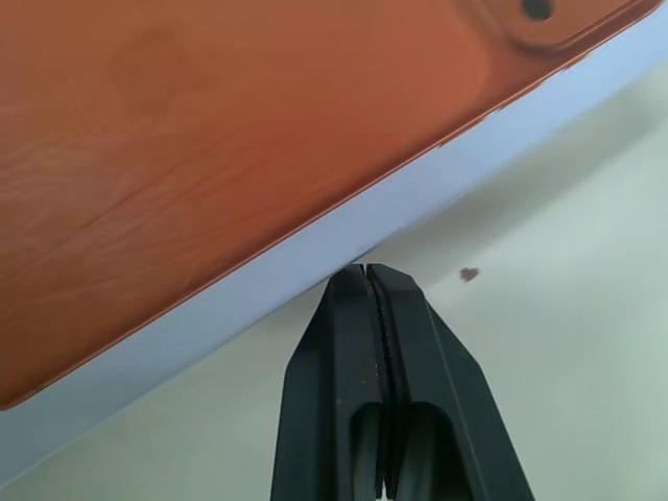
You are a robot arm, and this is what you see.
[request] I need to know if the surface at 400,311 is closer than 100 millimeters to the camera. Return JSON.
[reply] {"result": true}
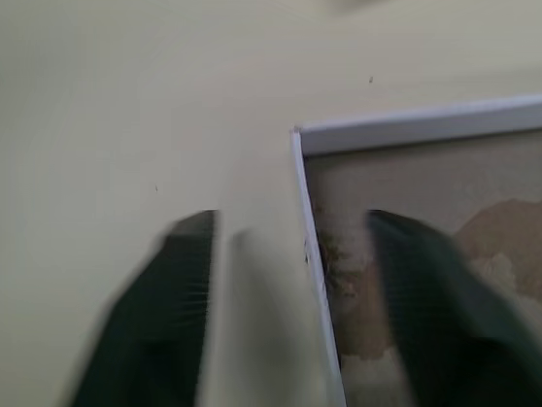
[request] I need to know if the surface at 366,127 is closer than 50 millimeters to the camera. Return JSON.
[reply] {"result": false}
